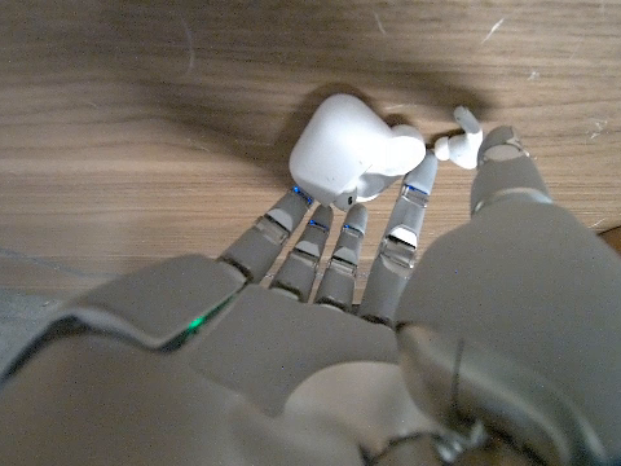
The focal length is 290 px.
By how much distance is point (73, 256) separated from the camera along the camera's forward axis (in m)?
0.37

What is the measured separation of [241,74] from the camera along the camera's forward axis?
0.406 ft

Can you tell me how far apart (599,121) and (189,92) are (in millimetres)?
191

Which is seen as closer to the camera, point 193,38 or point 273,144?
point 193,38

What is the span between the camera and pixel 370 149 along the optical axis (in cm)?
11.6

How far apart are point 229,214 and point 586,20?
0.750 feet

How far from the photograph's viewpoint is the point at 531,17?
89 millimetres

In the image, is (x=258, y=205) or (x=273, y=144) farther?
(x=258, y=205)

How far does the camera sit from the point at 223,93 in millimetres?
134

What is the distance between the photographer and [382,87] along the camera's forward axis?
117 millimetres

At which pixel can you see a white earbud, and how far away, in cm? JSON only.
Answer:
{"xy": [453, 140], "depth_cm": 13.2}

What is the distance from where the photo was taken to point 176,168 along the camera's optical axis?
189 mm

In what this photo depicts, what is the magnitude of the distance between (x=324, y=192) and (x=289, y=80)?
0.04m

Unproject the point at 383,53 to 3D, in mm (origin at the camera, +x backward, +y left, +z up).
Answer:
(-107, -28, 62)

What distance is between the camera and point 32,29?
11.8cm

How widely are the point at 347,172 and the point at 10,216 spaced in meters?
0.30

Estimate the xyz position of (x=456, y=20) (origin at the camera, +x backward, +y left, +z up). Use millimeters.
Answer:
(-94, -50, 67)
